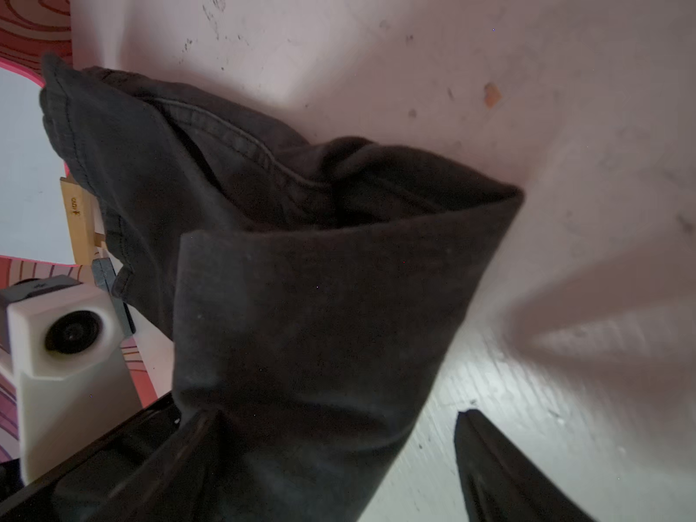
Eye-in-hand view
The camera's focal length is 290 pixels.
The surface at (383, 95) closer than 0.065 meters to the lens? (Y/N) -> N
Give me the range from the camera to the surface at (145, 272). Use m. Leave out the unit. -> 0.28
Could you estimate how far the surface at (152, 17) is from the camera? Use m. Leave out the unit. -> 0.22
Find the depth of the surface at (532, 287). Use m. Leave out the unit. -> 0.10
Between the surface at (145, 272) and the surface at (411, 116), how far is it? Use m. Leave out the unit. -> 0.29
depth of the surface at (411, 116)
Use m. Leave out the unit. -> 0.11
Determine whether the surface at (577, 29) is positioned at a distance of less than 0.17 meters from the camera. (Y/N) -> Y
